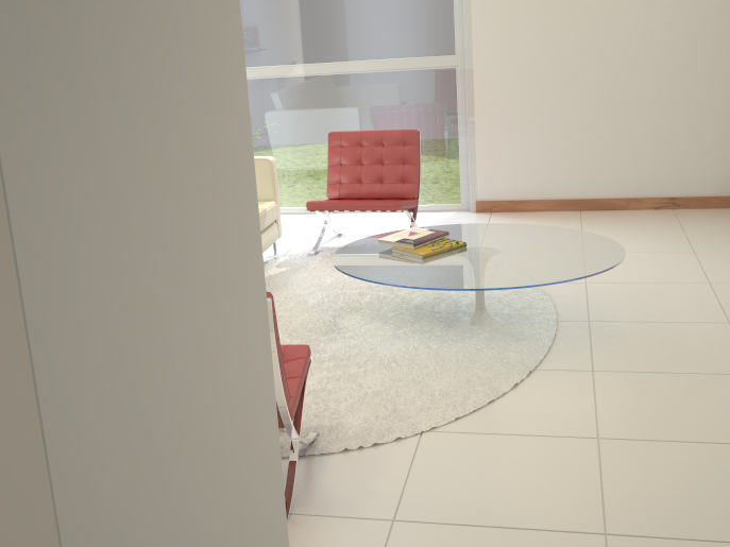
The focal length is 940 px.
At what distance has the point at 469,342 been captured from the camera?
15.9 feet

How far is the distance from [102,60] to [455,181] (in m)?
6.74

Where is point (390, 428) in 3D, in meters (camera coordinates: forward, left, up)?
(3.95, -0.10, -0.64)

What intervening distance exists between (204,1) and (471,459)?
2535 millimetres

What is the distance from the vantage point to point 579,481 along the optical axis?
3459 mm

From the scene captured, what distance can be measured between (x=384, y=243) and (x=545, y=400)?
145 cm

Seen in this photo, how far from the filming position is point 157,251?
52.6 inches

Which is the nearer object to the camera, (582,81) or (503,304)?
(503,304)

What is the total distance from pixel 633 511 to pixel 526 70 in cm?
479

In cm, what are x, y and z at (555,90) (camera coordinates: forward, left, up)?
(739, -148, 143)

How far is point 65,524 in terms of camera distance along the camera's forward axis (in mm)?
1089

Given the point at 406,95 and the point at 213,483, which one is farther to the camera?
the point at 406,95

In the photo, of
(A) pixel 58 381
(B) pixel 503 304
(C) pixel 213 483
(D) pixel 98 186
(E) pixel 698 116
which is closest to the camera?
(A) pixel 58 381

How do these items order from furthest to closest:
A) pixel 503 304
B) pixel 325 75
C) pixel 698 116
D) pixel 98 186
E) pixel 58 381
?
pixel 325 75 → pixel 698 116 → pixel 503 304 → pixel 98 186 → pixel 58 381

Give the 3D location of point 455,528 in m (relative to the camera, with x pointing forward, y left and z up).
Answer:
(3.20, -0.30, -0.85)

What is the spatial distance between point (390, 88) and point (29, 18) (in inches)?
269

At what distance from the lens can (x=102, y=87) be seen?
117 cm

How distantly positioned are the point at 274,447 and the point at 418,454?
6.30ft

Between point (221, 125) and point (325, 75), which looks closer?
point (221, 125)

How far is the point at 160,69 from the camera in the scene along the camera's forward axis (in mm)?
1345

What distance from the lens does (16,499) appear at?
1.07m

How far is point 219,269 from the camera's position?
1.58m

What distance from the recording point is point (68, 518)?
1.10 m
